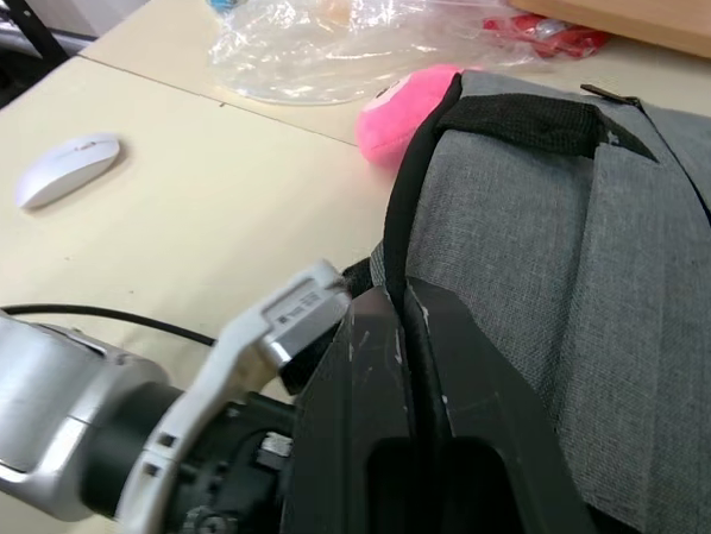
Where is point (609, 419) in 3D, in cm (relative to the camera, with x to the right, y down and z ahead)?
(4.6, 2.7, 8.4)

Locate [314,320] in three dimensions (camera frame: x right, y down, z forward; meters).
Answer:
(-0.015, 0.019, 0.171)

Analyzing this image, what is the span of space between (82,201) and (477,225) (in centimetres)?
40.6

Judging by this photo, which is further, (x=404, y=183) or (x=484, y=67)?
(x=484, y=67)

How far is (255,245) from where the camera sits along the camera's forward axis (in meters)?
0.341

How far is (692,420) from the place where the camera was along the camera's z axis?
0.309 ft

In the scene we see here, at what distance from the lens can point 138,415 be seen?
0.507ft

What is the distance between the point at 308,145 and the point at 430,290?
12.99 inches

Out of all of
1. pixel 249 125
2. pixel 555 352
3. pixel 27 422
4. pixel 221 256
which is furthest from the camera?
pixel 249 125

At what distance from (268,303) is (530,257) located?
0.309 feet

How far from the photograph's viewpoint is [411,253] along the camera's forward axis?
0.111 metres

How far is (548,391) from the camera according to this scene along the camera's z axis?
93mm

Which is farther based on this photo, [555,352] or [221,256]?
[221,256]

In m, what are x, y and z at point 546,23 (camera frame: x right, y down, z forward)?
(0.154, -0.196, 0.375)

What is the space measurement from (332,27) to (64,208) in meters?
0.287

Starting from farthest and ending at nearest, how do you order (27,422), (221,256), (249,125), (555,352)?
1. (249,125)
2. (221,256)
3. (27,422)
4. (555,352)

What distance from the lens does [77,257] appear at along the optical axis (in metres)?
0.372

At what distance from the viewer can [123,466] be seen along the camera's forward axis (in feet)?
0.486

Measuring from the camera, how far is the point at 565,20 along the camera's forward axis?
0.368 m

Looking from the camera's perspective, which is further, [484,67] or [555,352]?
[484,67]

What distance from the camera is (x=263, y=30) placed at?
446 mm

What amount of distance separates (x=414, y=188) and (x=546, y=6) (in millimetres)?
338

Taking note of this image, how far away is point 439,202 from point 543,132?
0.137ft
